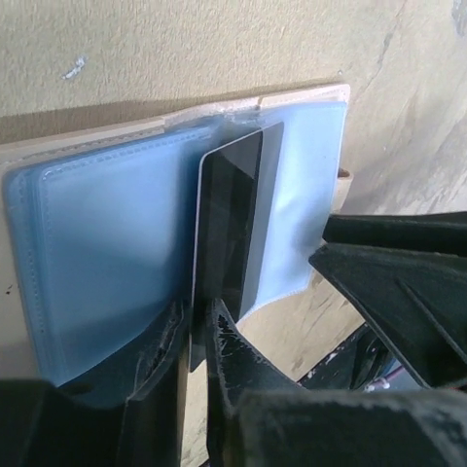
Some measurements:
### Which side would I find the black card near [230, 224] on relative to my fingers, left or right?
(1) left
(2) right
2

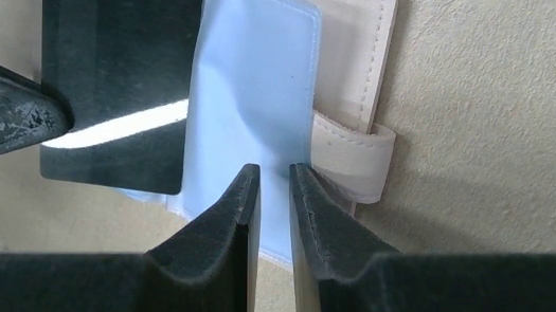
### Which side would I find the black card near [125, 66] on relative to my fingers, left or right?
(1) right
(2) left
2

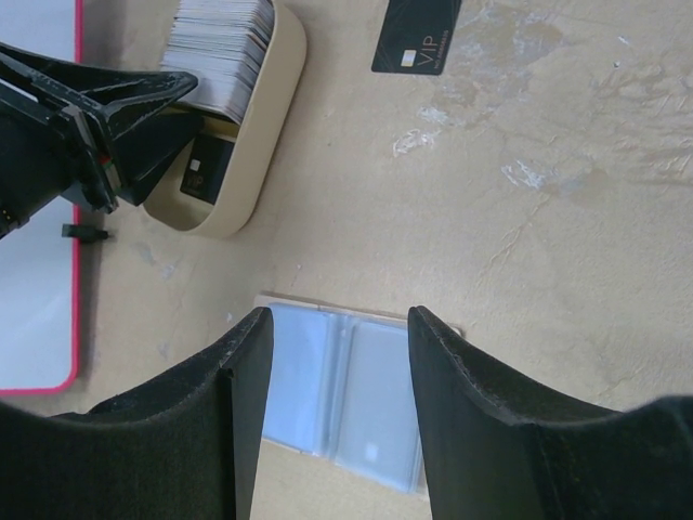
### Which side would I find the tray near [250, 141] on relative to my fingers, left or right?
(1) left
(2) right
1

